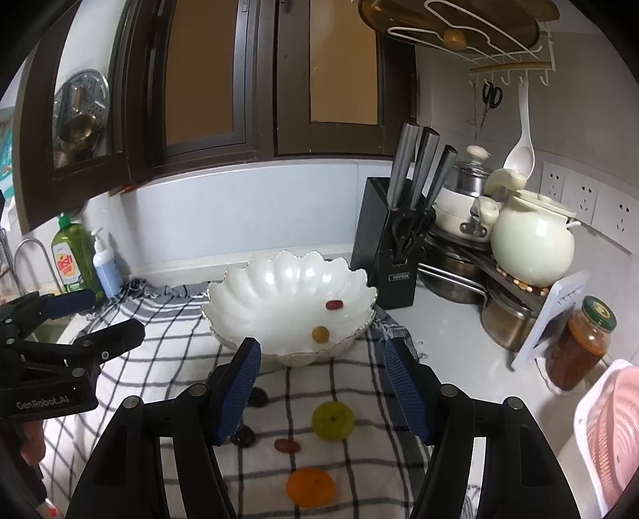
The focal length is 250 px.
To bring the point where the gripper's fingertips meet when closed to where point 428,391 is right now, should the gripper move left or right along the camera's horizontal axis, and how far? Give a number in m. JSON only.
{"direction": "right", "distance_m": 0.037}

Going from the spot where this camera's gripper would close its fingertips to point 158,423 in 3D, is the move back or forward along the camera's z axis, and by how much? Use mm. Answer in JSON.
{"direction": "back", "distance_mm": 72}

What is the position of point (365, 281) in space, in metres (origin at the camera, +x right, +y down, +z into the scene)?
(0.074, 0.012, 0.427)

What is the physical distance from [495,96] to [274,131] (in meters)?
0.488

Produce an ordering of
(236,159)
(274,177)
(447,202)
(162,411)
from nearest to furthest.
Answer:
1. (162,411)
2. (447,202)
3. (274,177)
4. (236,159)

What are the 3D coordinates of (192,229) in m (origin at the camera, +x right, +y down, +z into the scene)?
(-0.291, -0.100, 0.487)

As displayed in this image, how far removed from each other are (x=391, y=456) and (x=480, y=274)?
1.200 ft

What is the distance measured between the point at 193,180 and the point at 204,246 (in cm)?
15.3

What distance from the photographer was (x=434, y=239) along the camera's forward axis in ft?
1.514

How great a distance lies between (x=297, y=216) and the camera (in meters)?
0.526

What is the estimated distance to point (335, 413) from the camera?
0.232 m

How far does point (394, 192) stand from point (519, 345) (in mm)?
340

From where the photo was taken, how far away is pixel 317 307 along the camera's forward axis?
449mm

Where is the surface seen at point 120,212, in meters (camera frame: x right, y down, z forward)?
(-0.475, -0.145, 0.417)

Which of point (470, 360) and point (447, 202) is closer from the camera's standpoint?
point (470, 360)

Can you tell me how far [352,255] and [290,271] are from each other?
14.2cm

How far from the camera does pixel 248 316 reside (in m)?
0.425

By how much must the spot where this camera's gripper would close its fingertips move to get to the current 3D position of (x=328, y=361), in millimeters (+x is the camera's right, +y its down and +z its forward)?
(7, 91, 219)

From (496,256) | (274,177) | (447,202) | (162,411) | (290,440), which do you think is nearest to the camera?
(162,411)

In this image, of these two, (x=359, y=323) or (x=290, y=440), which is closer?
(x=290, y=440)

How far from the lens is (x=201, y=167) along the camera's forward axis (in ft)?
1.615

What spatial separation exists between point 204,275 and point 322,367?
14.08 inches

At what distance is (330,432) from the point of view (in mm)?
220

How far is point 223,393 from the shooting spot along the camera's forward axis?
7.4cm

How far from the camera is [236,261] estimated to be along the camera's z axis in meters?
0.534

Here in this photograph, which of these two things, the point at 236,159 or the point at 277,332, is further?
the point at 236,159

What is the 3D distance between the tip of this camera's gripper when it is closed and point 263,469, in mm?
200
